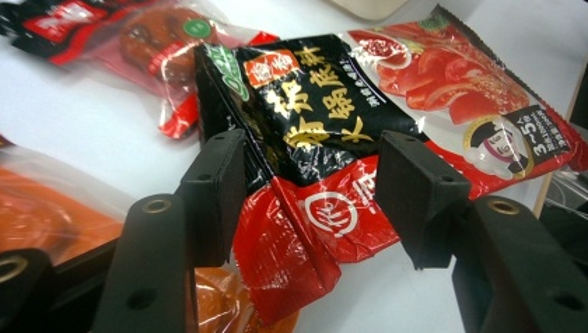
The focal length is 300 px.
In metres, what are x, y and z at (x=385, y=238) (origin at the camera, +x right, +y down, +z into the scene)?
(0.042, 0.033, 0.138)

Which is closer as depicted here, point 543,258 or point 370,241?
point 543,258

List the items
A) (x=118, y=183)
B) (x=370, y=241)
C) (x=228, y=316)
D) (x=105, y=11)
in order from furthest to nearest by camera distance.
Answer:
(x=105, y=11) > (x=118, y=183) > (x=370, y=241) > (x=228, y=316)

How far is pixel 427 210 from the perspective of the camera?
0.078 meters

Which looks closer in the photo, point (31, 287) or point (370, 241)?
point (31, 287)

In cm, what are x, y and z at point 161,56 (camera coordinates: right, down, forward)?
(-8.0, -6.6, 18.2)

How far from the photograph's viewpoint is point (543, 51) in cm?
29.1

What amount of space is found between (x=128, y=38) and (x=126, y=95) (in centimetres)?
3.6

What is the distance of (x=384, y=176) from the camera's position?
102 millimetres

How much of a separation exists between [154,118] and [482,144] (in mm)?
188

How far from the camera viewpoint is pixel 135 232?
0.063 m

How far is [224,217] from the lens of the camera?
7.9cm

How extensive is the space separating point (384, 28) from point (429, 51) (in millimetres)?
38

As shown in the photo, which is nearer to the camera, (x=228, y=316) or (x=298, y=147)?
(x=228, y=316)

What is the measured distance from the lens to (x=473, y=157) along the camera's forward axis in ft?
0.539

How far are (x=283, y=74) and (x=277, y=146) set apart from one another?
0.050m

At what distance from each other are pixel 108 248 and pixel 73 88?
16.3 centimetres

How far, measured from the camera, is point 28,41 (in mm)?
184

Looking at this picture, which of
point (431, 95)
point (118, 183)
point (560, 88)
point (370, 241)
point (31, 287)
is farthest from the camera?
point (560, 88)

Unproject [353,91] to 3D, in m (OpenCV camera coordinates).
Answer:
(0.035, -0.044, 0.178)

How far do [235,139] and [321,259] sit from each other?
0.057m

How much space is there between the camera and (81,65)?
191 mm

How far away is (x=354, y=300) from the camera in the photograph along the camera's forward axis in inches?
5.76
